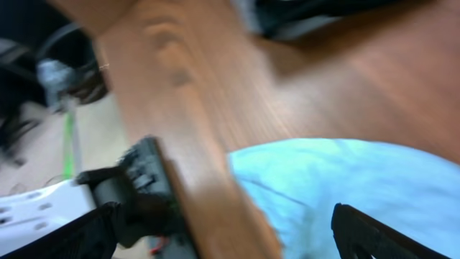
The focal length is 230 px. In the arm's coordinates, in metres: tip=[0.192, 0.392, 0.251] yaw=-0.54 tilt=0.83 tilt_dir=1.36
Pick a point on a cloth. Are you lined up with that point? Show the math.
Cloth: at (299, 175)
Going straight down, the gripper lands at: (289, 214)
Offset right in the image ≈ 0.018 m
Offset up in the image ≈ 0.052 m
Image right, in the arm's axes = (cos(yaw), sin(yaw)) = (cos(-0.54), sin(-0.54)) = (0.858, -0.514)
Image up, in the arm's axes = (-sin(yaw), cos(yaw)) = (0.514, 0.858)
Move = offset right × image right + offset up × image up = 0.018 × (0.858, -0.514) + 0.052 × (0.514, 0.858) = (0.042, 0.035) m
Goal = tip + move = (0.192, 0.392) + (0.042, 0.035) = (0.234, 0.427) m
Length of the move = √(0.042² + 0.035²) = 0.055 m
Lined up (within 0.02 m)? 0.055 ≥ 0.02, so no
